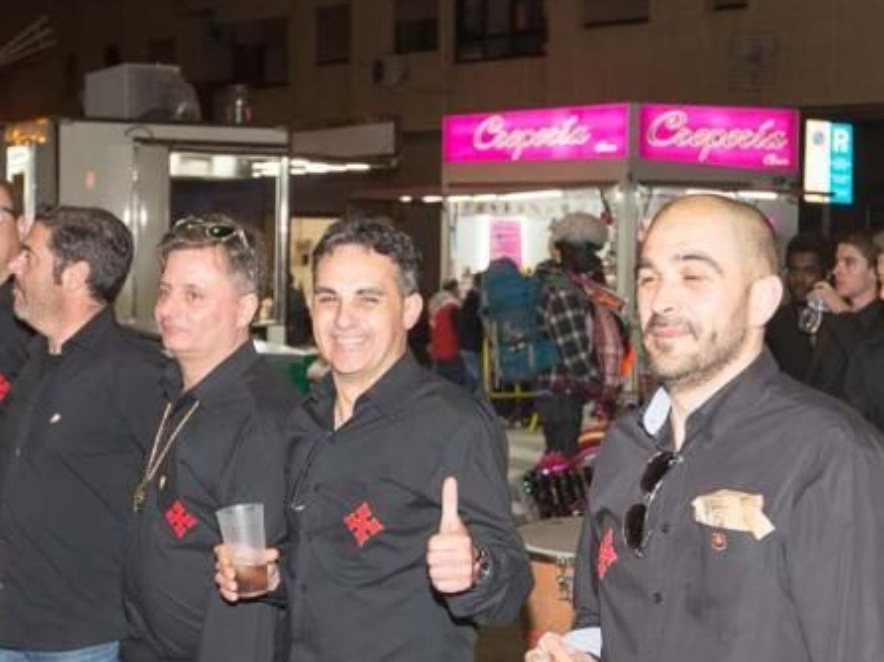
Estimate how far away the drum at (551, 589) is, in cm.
505.5
